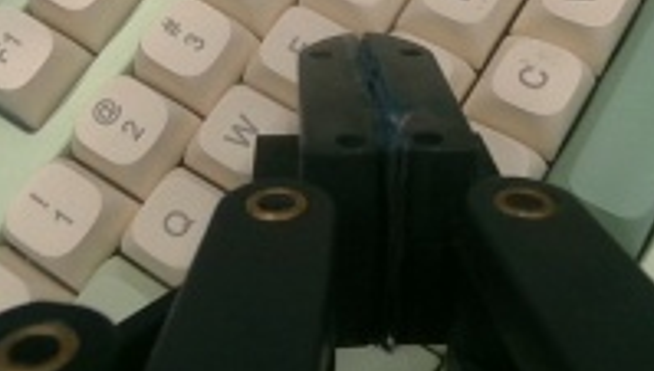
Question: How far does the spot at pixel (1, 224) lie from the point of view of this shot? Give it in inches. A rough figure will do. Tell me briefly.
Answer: Seen from the camera, the spot at pixel (1, 224) lies at a depth of 5 inches.

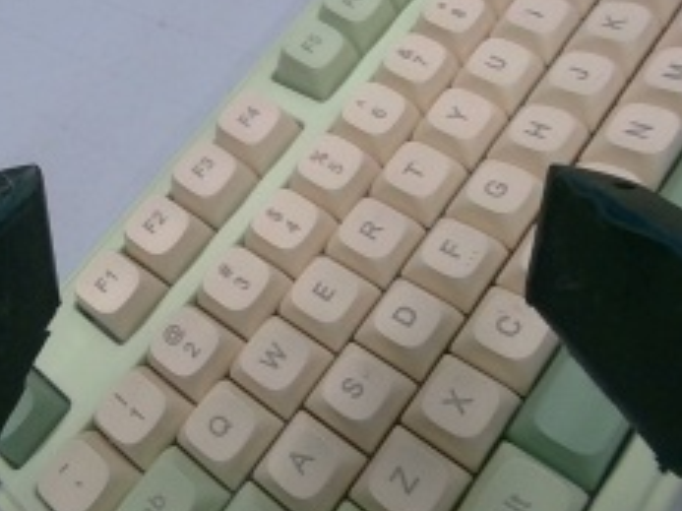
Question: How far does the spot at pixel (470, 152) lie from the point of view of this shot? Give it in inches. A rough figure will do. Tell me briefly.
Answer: Seen from the camera, the spot at pixel (470, 152) lies at a depth of 6 inches.

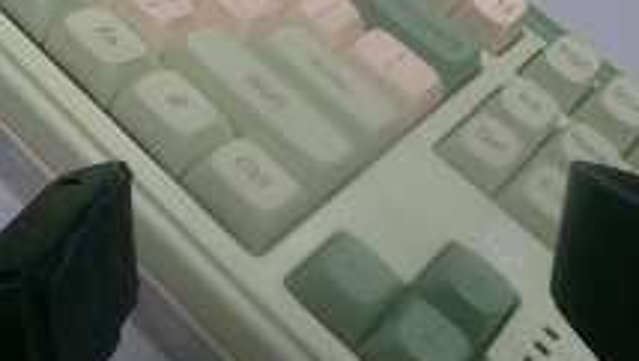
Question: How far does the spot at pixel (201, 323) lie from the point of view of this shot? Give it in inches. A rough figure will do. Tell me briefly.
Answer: Seen from the camera, the spot at pixel (201, 323) lies at a depth of 5 inches.

